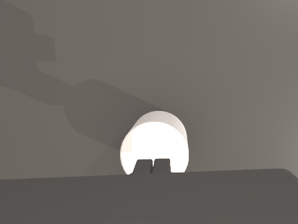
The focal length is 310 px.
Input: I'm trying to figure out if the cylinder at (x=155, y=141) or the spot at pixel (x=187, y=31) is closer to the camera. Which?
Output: cylinder at (x=155, y=141)
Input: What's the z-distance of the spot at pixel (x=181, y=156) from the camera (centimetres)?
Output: 17.2
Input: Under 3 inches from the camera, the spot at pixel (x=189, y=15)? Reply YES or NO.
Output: NO.
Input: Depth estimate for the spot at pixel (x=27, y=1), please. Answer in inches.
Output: 8.2
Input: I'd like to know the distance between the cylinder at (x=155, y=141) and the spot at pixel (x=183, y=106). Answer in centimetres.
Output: 4.7
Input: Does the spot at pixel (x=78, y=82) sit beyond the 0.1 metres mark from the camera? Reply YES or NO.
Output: YES.
